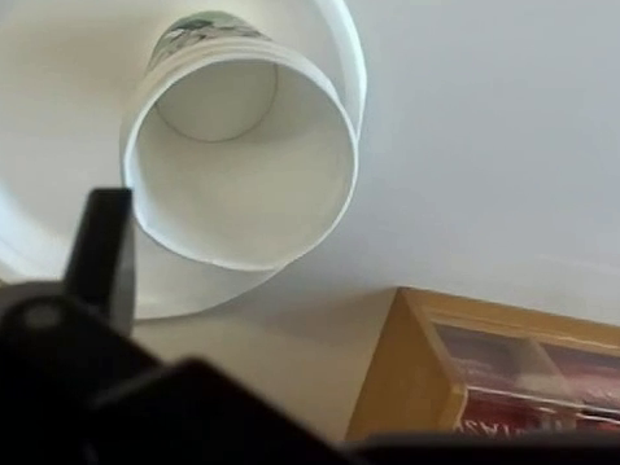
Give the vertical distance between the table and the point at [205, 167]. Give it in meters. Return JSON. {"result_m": 0.033}
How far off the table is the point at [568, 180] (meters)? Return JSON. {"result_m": 0.000}
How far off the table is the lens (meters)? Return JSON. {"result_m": 0.456}
